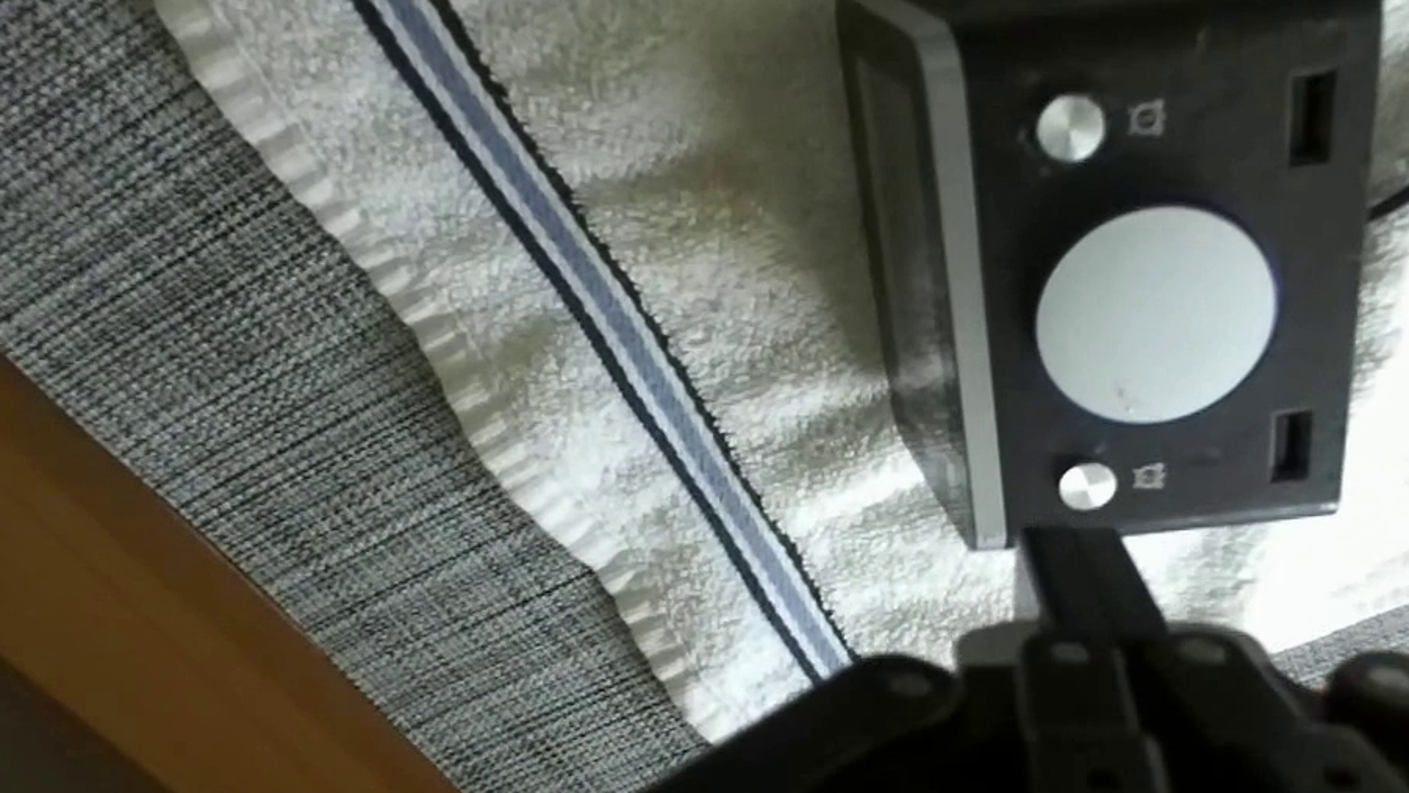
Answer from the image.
Query: If I push the clock from its right side, will it move toward the centre or away from the centre of the photo?
A. toward the centre
B. away from the centre
Result: A. toward the centre
Query: Would the large round silver button at pixel 1158,313 mostly fit inside a crop of the image's right half?
A. yes
B. no
Result: A. yes
Query: If this picture were rotated 90 degrees counterclockwise, which of the clock or the large round silver button at pixel 1158,313 would be further left?
A. the clock
B. the large round silver button
Result: A. the clock
